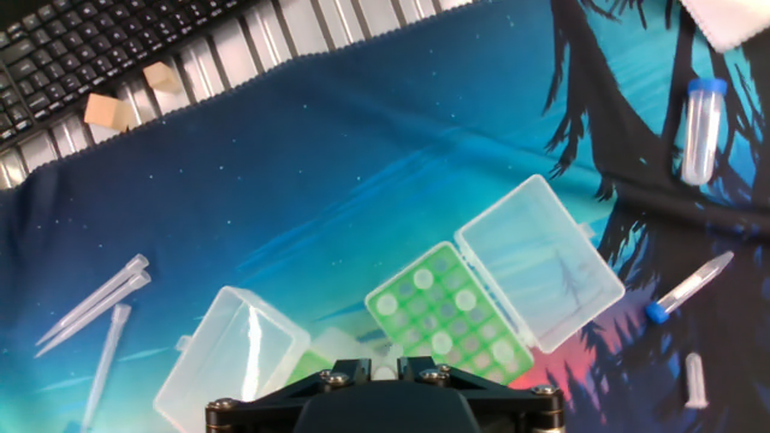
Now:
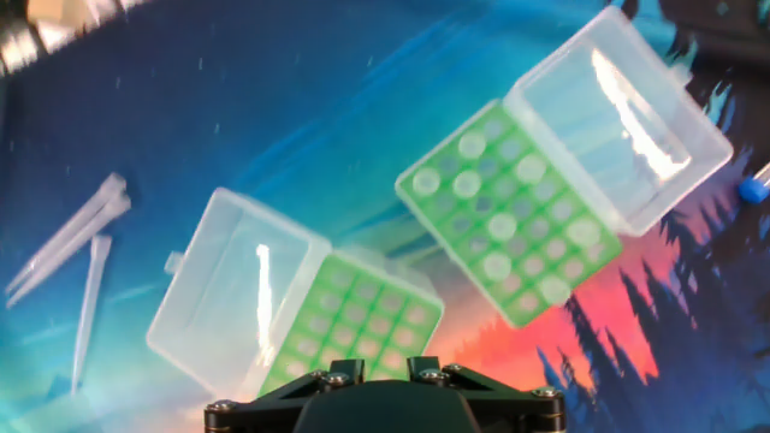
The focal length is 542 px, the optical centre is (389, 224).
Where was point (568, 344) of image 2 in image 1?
hidden
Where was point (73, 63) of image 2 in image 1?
[116, 161]
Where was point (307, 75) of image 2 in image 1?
[306, 188]
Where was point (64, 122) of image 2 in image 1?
[102, 208]
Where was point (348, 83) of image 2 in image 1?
[338, 197]
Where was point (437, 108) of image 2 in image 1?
[408, 223]
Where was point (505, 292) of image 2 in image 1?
hidden
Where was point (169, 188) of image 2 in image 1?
[183, 269]
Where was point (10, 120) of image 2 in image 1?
[56, 202]
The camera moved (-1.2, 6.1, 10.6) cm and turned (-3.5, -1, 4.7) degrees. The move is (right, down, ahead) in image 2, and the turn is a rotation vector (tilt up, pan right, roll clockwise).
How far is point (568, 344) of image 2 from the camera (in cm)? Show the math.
Match in image 1: hidden, so can't triangulate
Depth by eye ≈ 46.9 cm
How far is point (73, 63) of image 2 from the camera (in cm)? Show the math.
Match in image 1: (116, 161)
Lens distortion: small
Corrected for the turn = (116, 161) rotated by (3.5, 1, -4.7) degrees = (120, 150)
Shift in y = 150 - 63 = 87 px
Pixels from centre = 150 - 224 = -74 px
Depth = (focal length × move down - pixels from centre × move ahead) / shift = (542 × 6.1 - (-74) × 10.6) / 87 = (3306.2 - (-784.4)) / 87 = 4090.6 / 87 = 47.0 cm
